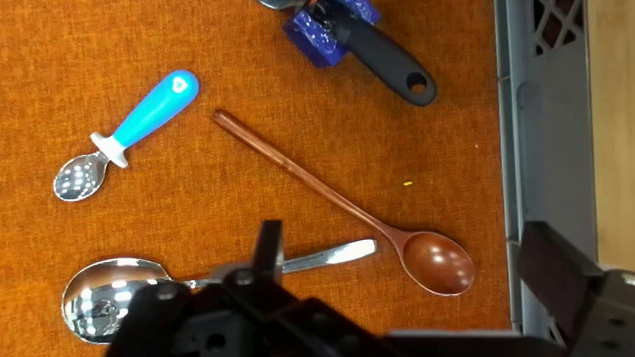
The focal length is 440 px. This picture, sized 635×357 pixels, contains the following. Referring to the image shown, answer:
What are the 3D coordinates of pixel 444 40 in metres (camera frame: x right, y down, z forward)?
(0.099, -0.107, 0.338)

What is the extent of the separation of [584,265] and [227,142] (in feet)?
0.839

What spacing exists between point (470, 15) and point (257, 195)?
21.6 cm

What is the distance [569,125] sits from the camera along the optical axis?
0.277 meters

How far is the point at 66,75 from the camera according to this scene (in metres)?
0.322

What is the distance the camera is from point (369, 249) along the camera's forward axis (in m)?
0.334

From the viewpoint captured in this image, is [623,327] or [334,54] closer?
[623,327]

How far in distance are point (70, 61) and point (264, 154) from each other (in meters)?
0.156

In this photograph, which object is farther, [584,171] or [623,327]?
[584,171]

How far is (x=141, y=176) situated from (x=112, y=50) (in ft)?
0.310

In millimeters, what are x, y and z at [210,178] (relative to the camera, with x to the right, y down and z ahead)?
(-80, 0, 329)

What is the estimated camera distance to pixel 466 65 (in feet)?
1.115

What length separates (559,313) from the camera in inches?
5.26

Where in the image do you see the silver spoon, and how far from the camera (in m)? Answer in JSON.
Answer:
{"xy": [117, 282], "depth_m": 0.312}

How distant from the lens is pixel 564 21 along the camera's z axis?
280 mm

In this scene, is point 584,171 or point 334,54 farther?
point 334,54

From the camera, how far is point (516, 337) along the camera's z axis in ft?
0.315

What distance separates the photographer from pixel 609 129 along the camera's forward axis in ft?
0.749

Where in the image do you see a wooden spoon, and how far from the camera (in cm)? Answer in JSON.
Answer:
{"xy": [434, 259], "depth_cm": 33.0}
